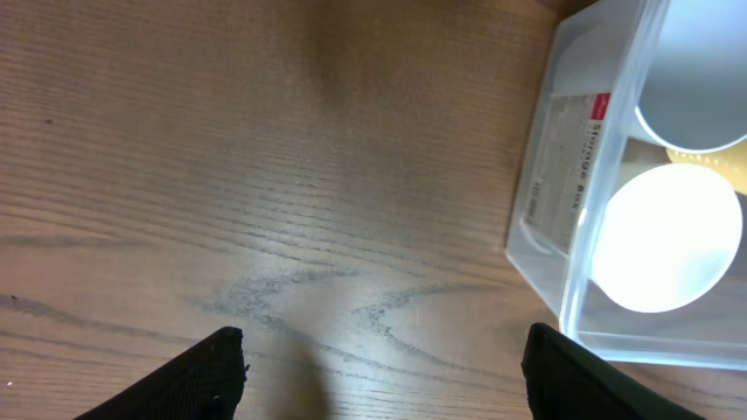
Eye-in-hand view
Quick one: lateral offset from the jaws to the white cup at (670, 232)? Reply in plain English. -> For the fingers to line up with the white cup at (670, 232), the hand should shift 0.144 meters to the right.
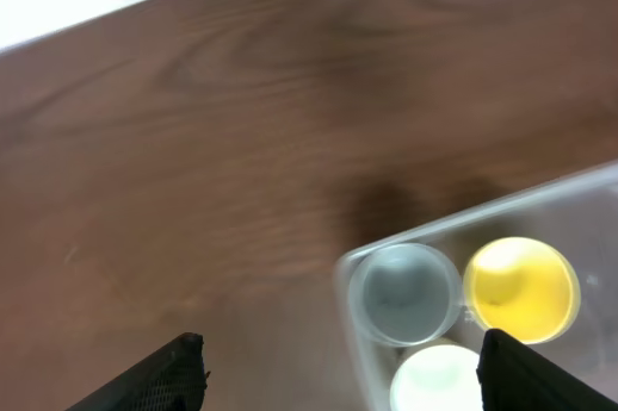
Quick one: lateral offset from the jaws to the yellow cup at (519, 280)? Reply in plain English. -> For the fingers to line up with the yellow cup at (519, 280), the hand should shift 0.146 meters to the right.
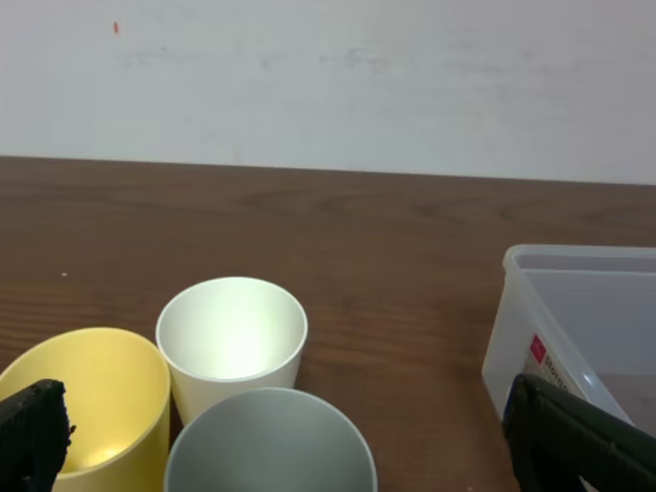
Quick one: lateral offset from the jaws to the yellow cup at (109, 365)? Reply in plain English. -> For the fingers to line up with the yellow cup at (109, 365), the hand should shift 0.084 meters to the left.
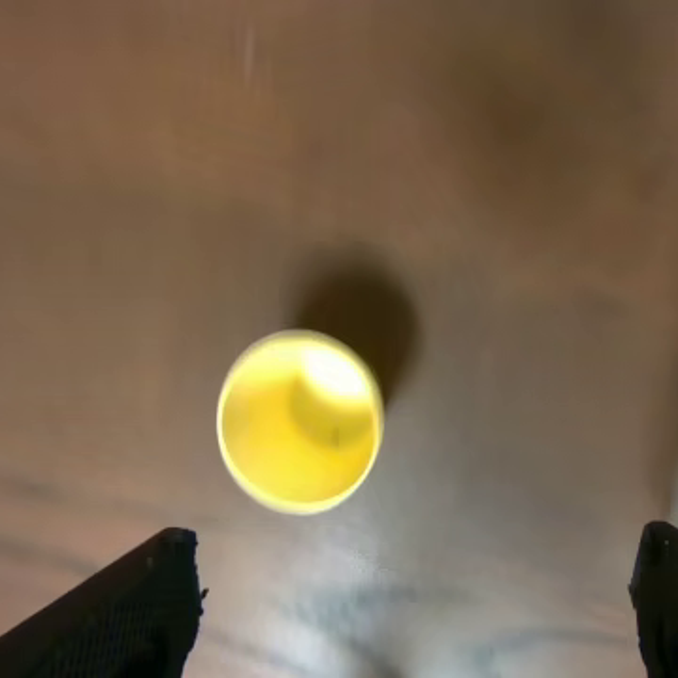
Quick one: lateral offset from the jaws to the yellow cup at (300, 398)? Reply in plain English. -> For the fingers to line up with the yellow cup at (300, 398), the hand should shift 0.060 meters to the left.
